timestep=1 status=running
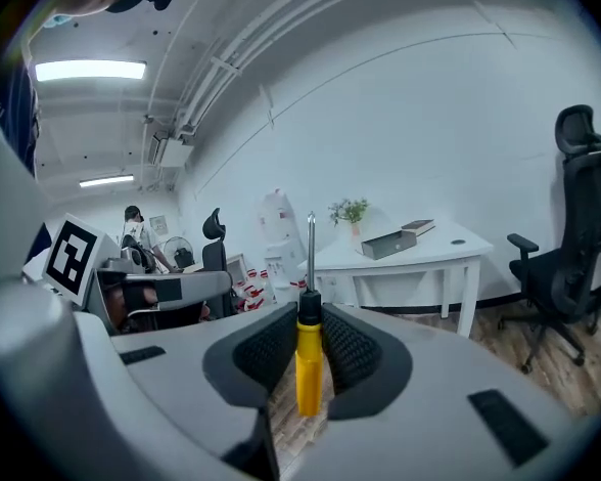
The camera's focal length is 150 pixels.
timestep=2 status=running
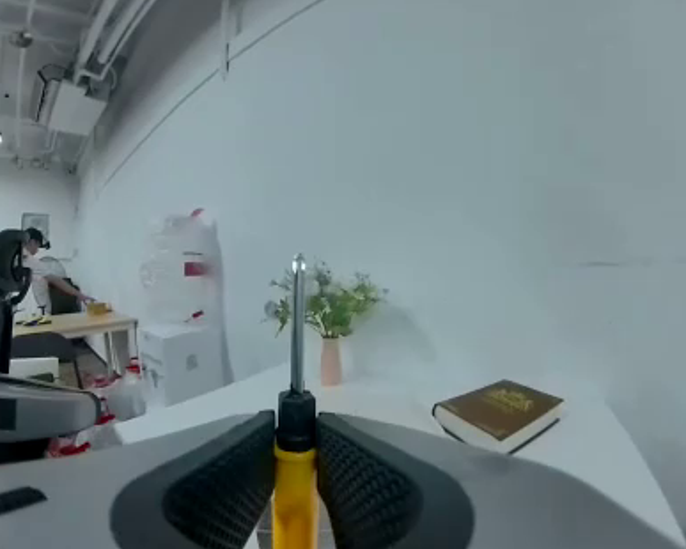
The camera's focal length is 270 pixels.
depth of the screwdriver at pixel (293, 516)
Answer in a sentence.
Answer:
The range from the camera to the screwdriver at pixel (293, 516) is 0.3 feet.
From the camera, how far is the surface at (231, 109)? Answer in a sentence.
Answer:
By my estimate, the surface at (231, 109) is 3.6 feet from the camera.
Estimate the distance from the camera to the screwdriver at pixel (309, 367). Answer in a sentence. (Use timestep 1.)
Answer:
The picture puts the screwdriver at pixel (309, 367) at a depth of 0.3 feet.
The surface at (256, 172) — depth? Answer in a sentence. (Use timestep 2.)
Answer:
Relative to the camera, the surface at (256, 172) sits at a depth of 3.4 feet.
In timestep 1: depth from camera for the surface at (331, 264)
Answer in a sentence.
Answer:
The estimated depth of the surface at (331, 264) from the camera is 2.5 feet.
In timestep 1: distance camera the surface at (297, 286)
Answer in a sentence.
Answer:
The camera sees the surface at (297, 286) at a depth of 4.6 feet.
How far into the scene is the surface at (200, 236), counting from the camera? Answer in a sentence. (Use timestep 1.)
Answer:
The picture puts the surface at (200, 236) at a depth of 11.7 feet.
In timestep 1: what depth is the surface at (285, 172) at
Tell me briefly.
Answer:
The surface at (285, 172) is at a depth of 5.1 feet.
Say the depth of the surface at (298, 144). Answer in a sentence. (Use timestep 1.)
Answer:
The distance between the lens and the surface at (298, 144) is 4.5 feet.
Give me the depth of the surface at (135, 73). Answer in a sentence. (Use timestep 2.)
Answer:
The estimated depth of the surface at (135, 73) from the camera is 6.3 feet.
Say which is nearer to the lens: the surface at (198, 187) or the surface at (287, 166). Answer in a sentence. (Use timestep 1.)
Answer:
Of the two, the surface at (198, 187) and the surface at (287, 166), the one nearest the camera is the surface at (287, 166).
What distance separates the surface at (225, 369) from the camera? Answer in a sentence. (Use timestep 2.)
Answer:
The camera is separated from the surface at (225, 369) by 3.8 feet.
